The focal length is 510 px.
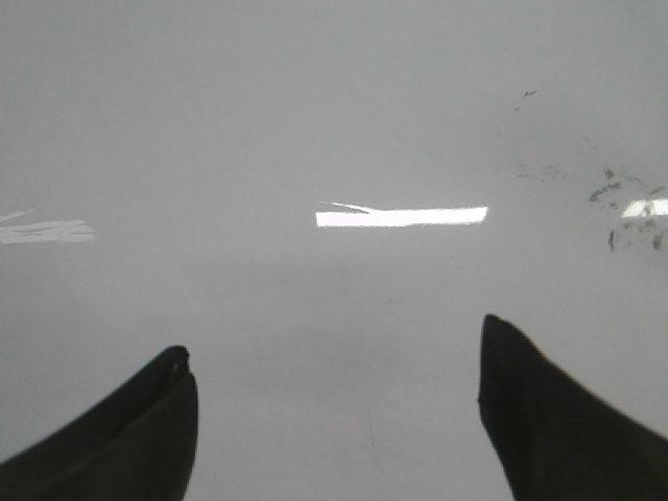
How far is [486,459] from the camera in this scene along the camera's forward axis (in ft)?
1.22

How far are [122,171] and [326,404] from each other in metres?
0.23

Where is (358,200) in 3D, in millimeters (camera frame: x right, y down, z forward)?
(20, -27, 372)

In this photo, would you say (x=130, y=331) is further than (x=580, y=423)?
Yes

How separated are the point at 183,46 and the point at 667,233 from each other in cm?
36.8

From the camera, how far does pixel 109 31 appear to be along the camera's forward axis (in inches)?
14.79

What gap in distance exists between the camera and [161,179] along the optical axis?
37.8cm

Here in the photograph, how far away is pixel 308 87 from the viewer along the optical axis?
1.217 feet

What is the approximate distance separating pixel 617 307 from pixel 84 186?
0.39 metres

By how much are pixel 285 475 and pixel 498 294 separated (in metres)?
0.20

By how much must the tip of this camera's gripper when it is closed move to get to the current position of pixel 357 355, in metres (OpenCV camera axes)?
(0.017, 0.053, 0.259)

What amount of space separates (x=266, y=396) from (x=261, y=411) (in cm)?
1.2

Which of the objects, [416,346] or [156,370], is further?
[416,346]

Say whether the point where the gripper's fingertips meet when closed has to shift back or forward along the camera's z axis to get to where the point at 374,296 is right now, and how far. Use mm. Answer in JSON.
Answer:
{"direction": "forward", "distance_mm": 257}

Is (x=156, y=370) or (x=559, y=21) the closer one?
(x=156, y=370)

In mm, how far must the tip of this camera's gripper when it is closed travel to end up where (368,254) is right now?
258

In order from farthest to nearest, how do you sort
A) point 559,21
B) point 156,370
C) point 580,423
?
point 559,21
point 156,370
point 580,423

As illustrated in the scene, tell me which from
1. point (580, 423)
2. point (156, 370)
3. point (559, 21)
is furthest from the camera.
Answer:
point (559, 21)

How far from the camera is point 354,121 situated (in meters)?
0.37

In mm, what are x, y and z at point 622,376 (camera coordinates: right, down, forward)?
(207, 98, 367)

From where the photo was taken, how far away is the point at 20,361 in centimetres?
38.9

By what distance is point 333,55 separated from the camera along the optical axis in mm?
369

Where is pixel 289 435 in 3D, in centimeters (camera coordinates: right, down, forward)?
(-3.0, 14.5, 38.0)

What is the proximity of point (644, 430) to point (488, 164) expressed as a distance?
0.31m

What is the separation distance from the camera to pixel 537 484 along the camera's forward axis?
9.0 centimetres

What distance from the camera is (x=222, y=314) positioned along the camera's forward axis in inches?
14.90

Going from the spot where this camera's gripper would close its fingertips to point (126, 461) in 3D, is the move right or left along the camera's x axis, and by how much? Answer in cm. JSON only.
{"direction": "left", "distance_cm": 3.5}
